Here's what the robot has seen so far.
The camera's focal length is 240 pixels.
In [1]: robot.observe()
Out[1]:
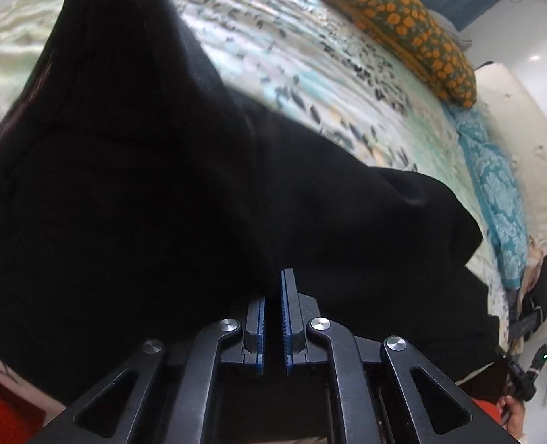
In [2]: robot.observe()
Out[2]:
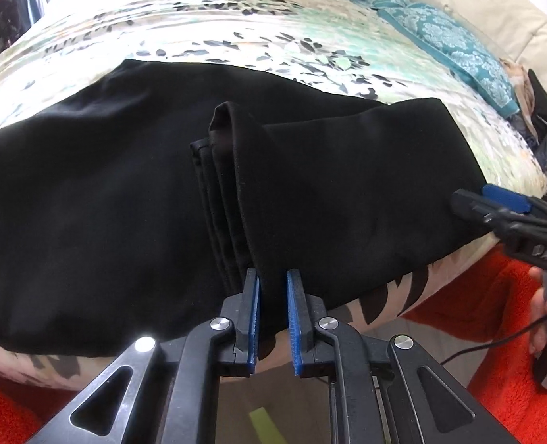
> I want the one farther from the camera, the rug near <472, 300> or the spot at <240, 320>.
rug near <472, 300>
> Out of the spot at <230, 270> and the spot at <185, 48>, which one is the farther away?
spot at <185, 48>
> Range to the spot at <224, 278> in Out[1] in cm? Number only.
11.7
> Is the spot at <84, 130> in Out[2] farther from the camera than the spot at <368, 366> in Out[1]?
yes
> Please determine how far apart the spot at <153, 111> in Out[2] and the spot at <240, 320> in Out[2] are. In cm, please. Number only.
17.5
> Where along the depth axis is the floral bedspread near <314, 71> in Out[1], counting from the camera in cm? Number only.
33.2
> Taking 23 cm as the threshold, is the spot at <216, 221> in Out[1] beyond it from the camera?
no
